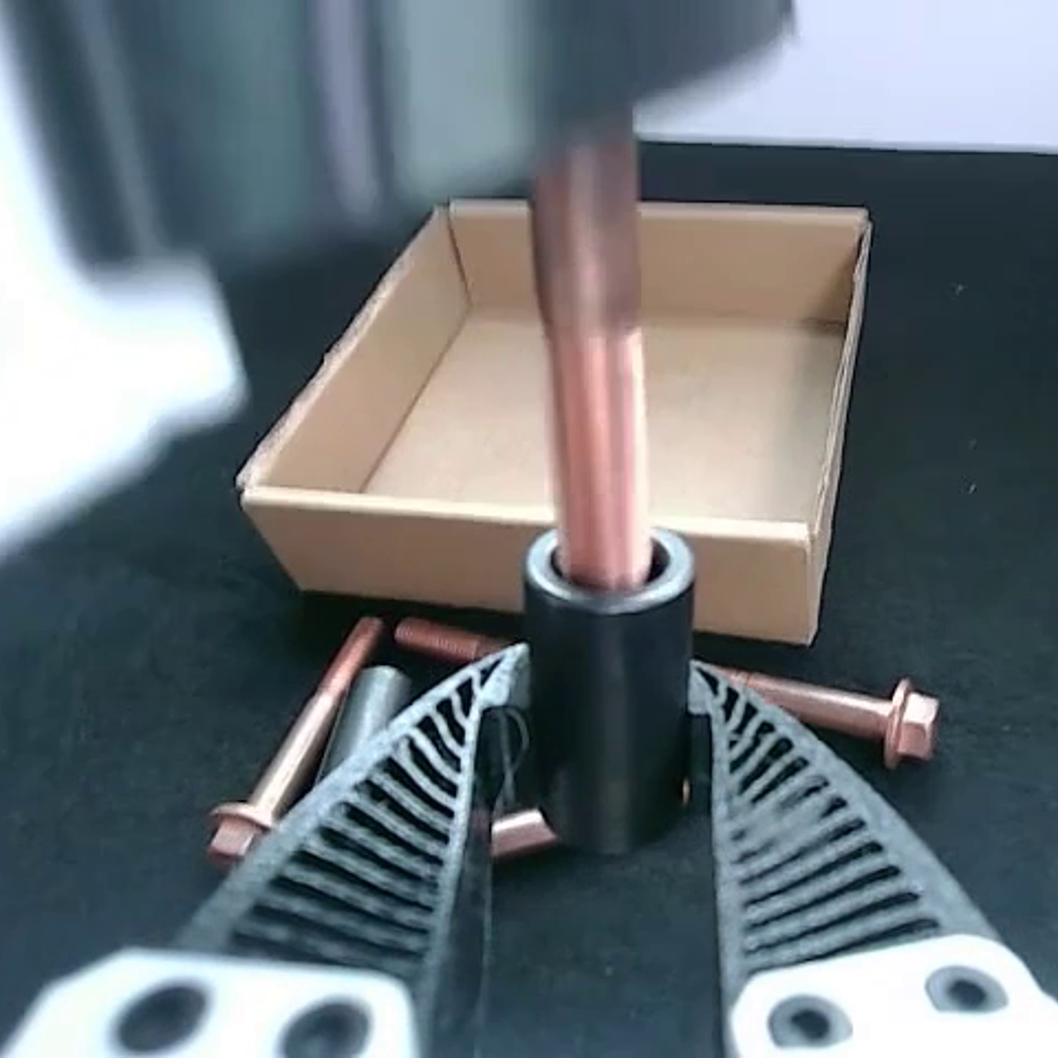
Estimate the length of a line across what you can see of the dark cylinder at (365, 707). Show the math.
Real size ≈ 2.7 cm
Edge pixels: (324, 753), (399, 670)
Size in the image = √((399 − 324)² + (753 − 670)²) = 112 px
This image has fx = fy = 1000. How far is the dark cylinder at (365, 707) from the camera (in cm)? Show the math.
Distance from the camera = focal length × real size ÷ size in the image = 1000 × 2.7 ÷ 112 = 24.1 cm
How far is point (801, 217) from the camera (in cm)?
34.6
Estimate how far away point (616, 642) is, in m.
0.107
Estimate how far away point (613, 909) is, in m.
0.229
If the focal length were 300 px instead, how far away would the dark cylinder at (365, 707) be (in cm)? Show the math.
Distance from the camera = focal length × real size ÷ size in the image = 300 × 2.7 ÷ 112 = 7.2 cm
